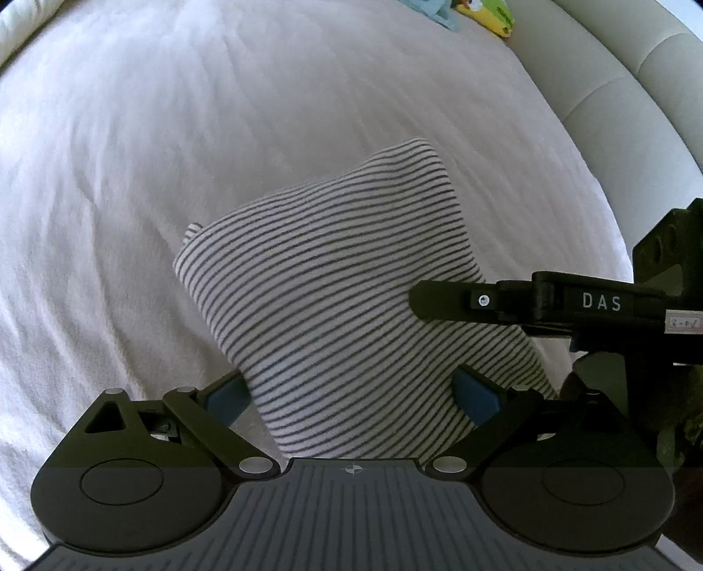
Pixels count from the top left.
Input: the depth at the point at column 606, row 449? Report lengths in cm. Roughly is fine. Digits only.
Output: 5
Input: Need the farther of the point at column 168, row 82 and the point at column 283, row 511 from the camera.
Output: point at column 168, row 82
Input: By what amount is the point at column 255, row 52 deeper than the point at column 187, row 508? Report lengths in cm. Roughly is fine. Digits only.
Output: 22
Input: What is the depth value of the point at column 401, row 377? Report lengths in cm. Roughly is fine. Digits only.
Output: 13
